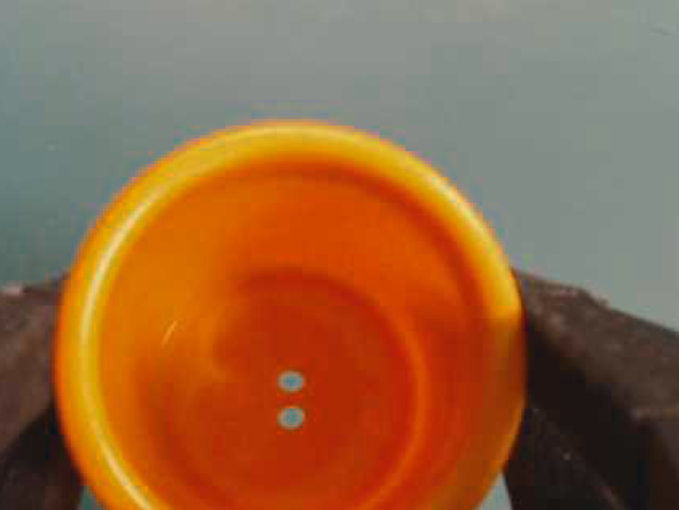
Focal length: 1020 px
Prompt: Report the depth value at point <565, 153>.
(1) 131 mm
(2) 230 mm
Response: 2

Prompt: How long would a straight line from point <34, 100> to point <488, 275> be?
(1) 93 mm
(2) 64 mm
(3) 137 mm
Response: 3

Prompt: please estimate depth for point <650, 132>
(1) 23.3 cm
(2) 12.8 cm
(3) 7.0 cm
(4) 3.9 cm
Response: 1

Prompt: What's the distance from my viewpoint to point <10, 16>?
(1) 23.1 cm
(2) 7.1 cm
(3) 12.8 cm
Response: 1

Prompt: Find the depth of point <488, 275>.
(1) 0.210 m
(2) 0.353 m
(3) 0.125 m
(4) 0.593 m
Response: 3

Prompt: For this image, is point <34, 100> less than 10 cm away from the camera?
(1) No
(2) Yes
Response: 1

